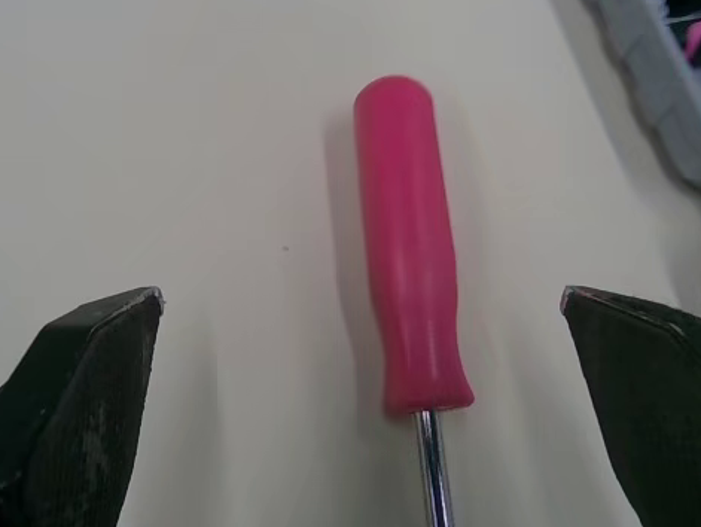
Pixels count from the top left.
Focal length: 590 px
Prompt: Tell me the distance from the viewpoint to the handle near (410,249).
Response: 5.3in.

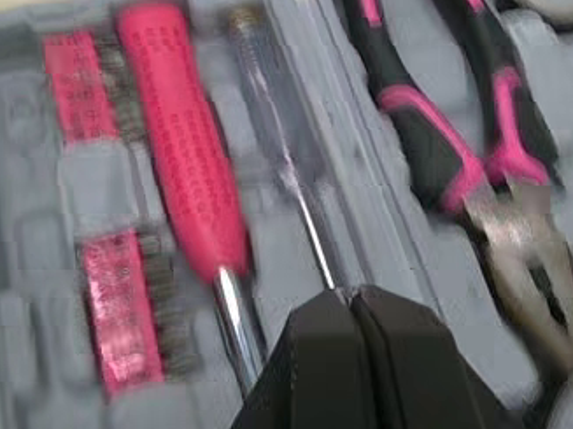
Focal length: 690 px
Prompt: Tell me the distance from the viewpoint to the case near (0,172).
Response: 8.7in.

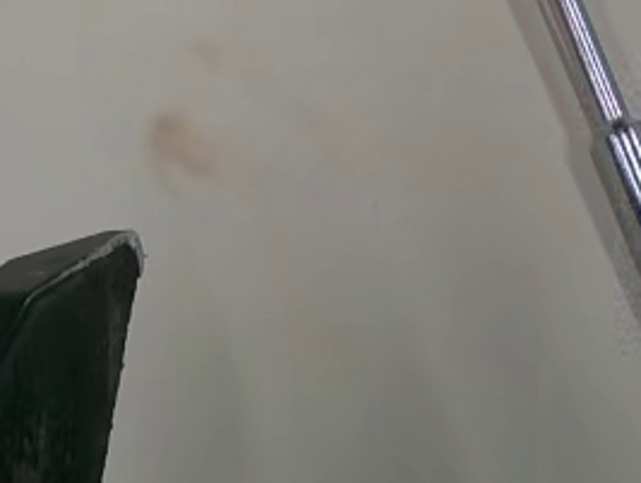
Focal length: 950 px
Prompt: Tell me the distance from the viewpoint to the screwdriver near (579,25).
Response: 6.2in.

